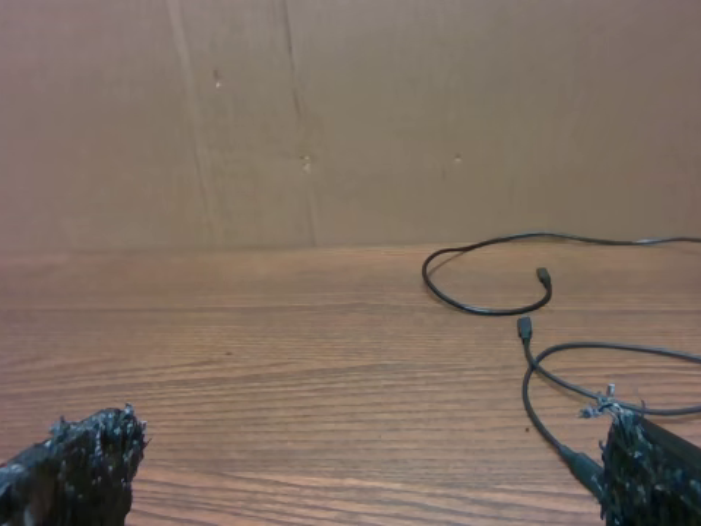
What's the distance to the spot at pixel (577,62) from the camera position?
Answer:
50.9 cm
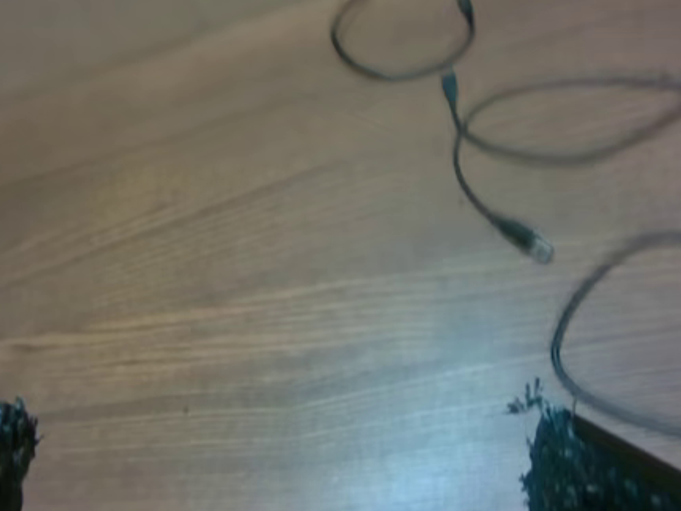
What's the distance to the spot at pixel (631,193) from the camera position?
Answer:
38.0 cm
